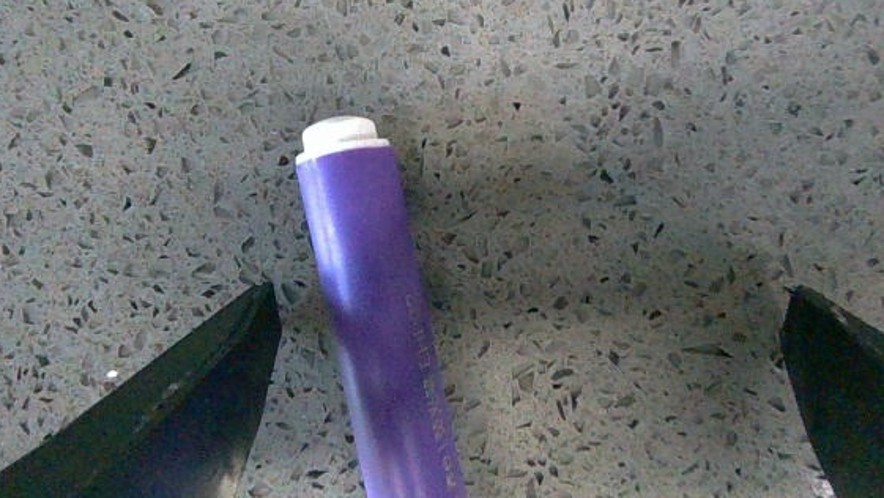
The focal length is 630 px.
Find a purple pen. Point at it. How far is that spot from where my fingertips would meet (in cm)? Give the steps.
Where the fingertips would meet: at (524, 311), depth ≈ 10.2 cm
Purple pen: at (349, 170), depth ≈ 9.3 cm
Forward = object depth - fingertip depth = 9.3 - 10.2 = -0.9 cm
Right of the fingertips ≈ -2.7 cm
Down from the fingertips ≈ -2.3 cm
Total distance = sqrt(forward^2 + right^2 + down^2) = sqrt((-0.9)^2 + (-2.7)^2 + (-2.3)^2) = 3.7 cm
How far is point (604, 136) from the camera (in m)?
0.106
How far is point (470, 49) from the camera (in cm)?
10.7
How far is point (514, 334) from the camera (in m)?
0.104
